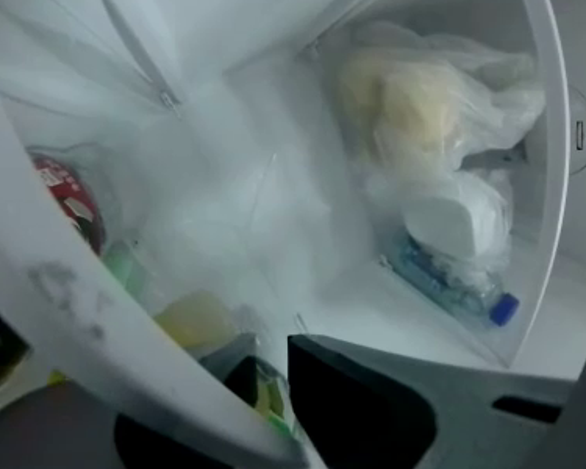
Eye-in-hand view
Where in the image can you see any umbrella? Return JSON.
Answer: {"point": null}
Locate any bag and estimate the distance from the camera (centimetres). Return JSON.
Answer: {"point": [430, 110], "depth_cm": 19.2}
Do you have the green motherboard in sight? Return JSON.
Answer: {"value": false}
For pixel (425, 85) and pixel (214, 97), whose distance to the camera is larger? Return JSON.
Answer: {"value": "pixel (214, 97)"}
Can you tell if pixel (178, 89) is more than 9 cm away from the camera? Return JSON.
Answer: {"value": true}
